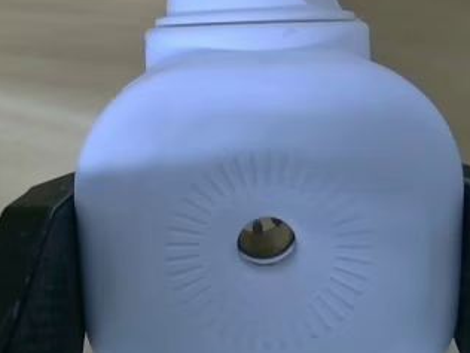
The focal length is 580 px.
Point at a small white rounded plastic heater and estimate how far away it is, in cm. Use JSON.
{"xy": [268, 243], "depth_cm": 8.6}
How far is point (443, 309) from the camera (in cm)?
8.5
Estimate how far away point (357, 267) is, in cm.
8.2
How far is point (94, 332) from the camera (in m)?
0.09
